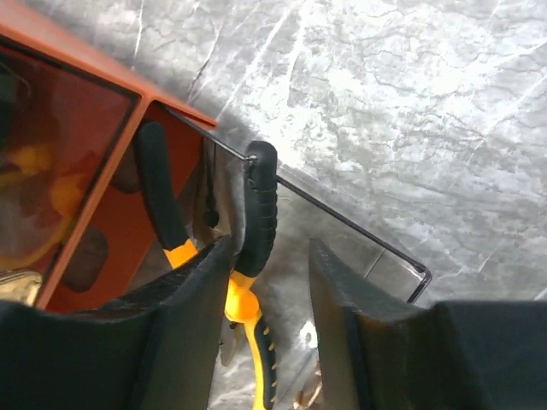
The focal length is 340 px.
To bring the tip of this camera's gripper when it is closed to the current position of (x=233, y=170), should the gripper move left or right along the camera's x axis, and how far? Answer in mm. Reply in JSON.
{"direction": "left", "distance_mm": 22}

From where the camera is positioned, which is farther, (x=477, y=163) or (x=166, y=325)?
(x=477, y=163)

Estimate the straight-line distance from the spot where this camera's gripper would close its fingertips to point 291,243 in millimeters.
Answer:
49

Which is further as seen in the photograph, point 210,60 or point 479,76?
point 210,60

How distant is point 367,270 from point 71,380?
16.6 cm

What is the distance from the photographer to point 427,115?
0.178 m

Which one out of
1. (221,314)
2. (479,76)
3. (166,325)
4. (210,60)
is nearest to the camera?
(166,325)

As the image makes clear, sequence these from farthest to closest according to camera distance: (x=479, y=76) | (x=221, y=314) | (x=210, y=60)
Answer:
(x=210, y=60) → (x=479, y=76) → (x=221, y=314)

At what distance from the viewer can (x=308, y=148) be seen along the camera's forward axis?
190 mm

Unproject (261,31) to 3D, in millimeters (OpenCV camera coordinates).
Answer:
(-11, -98, 190)

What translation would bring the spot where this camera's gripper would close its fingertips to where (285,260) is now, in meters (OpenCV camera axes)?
(0.009, 0.015, 0.048)

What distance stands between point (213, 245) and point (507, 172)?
15.3 centimetres

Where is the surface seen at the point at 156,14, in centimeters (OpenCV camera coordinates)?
(-7.4, -11.4, 20.0)

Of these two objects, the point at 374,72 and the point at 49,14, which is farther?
the point at 49,14

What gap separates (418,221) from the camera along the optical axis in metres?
0.183

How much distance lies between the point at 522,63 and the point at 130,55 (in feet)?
0.718

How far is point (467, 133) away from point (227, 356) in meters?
0.188

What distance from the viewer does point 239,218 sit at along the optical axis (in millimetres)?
200

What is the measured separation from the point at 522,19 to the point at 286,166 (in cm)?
14.0

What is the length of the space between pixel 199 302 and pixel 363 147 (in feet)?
0.425

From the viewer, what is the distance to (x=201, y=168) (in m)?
0.200

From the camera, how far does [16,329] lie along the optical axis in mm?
34

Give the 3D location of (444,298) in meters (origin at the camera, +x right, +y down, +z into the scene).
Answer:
(0.090, 0.052, 0.183)

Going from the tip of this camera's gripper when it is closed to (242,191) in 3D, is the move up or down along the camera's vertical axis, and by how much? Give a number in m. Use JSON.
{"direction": "up", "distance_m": 0.025}

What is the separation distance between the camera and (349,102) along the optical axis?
18.4 centimetres

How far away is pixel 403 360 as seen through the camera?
0.040 meters

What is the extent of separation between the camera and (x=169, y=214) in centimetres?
14.9
